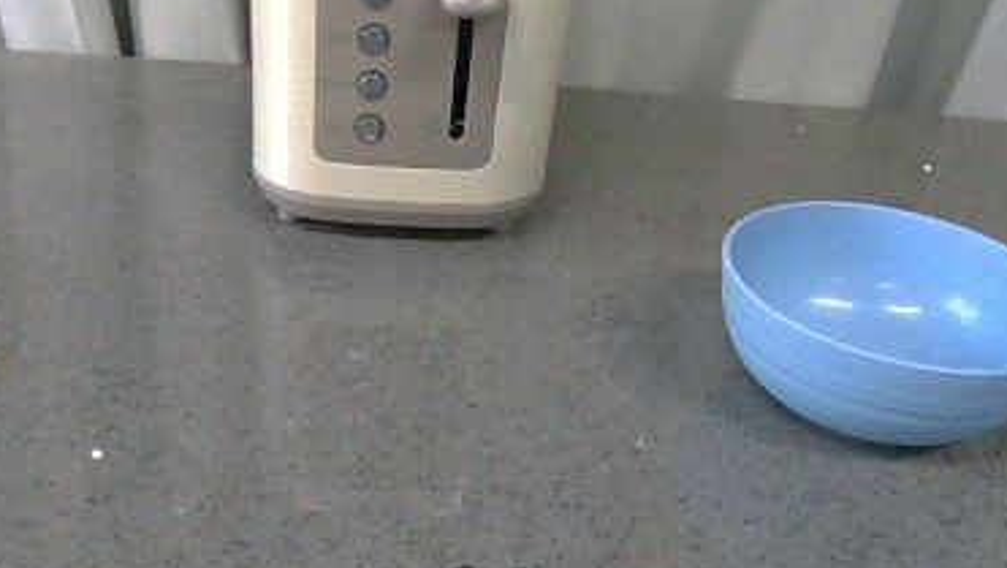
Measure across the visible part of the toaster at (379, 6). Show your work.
Physical size ≈ 14.2 cm
Edges: (251, 2), (566, 12)
Size in pixels = √((566 − 251)² + (12 − 2)²) = 315 px
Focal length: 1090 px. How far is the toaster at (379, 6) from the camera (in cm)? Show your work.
Distance = focal length × physical size ÷ size in pixels = 1090 × 14.2 ÷ 315 = 49.1 cm
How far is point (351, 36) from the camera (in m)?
0.478
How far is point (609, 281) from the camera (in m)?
0.518
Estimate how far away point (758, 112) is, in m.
0.728
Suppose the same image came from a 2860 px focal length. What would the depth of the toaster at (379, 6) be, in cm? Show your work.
Distance = focal length × physical size ÷ size in pixels = 2860 × 14.2 ÷ 315 = 128.9 cm
